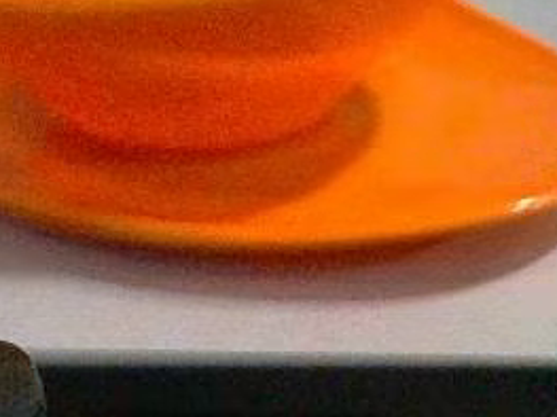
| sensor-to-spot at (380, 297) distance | 19.8 centimeters |
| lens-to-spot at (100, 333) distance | 18.4 centimeters |
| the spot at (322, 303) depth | 19.5 centimeters |
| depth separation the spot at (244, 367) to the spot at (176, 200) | 4.4 centimeters |
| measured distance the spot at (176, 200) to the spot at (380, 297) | 6.1 centimeters |
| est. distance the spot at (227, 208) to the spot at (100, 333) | 5.1 centimeters |
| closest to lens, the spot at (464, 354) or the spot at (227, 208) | The spot at (464, 354) |
